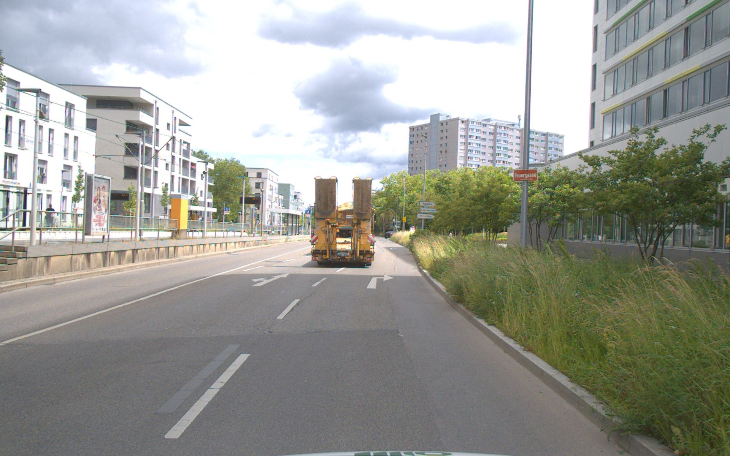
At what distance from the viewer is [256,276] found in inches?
770

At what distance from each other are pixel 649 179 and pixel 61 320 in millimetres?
12648

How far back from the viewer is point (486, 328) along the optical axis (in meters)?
9.54

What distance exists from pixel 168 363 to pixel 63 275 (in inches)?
481

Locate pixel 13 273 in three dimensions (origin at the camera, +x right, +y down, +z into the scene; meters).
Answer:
(-8.82, 1.15, 15.14)

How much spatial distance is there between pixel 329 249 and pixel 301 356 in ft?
55.5

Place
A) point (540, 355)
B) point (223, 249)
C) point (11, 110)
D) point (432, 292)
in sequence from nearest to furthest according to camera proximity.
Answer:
point (540, 355), point (432, 292), point (223, 249), point (11, 110)

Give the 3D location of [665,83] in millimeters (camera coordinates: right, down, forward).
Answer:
(19916, -9104, 41470)

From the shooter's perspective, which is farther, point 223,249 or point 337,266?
point 223,249

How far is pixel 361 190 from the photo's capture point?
24.2 meters

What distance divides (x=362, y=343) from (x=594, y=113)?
5225 centimetres

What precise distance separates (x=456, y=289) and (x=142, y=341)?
624 centimetres

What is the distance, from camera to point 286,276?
1964 cm

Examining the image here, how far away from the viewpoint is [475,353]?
25.4 feet

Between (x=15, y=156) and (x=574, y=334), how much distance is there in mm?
57336

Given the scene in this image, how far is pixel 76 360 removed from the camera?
705 centimetres

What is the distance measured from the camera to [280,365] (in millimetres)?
7012

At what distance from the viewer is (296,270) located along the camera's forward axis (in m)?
22.8

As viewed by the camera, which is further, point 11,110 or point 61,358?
point 11,110

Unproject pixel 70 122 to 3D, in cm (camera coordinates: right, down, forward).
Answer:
(-3065, -993, 6254)

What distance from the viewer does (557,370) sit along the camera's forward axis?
21.0 ft

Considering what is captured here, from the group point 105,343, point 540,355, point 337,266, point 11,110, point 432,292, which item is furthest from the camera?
point 11,110

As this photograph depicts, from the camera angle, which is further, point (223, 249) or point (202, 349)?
point (223, 249)
